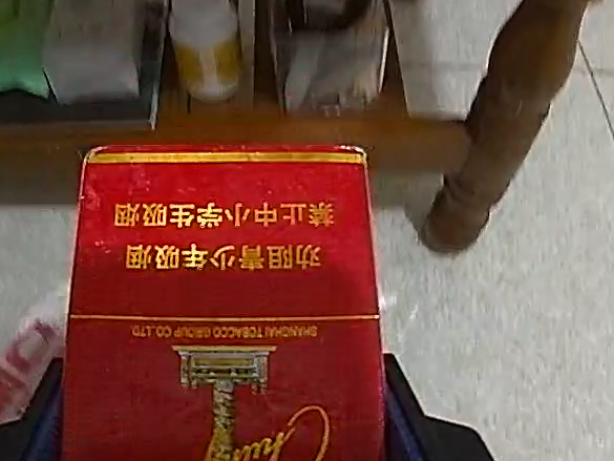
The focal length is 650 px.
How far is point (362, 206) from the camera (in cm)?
11.4
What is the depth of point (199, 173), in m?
0.12
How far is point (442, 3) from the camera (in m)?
0.76
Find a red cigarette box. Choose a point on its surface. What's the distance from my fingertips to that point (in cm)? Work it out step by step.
Where the fingertips would meet: at (233, 393), depth: about 12.9 cm
Red cigarette box: at (224, 357), depth: about 10.3 cm
Forward = object depth - fingertip depth = 10.3 - 12.9 = -2.6 cm
Right of the fingertips: about -0.2 cm
Down from the fingertips: about -1.3 cm
Straight-line distance = sqrt(forward^2 + right^2 + down^2) = sqrt((-2.6)^2 + (-0.2)^2 + (-1.3)^2) = 2.9 cm
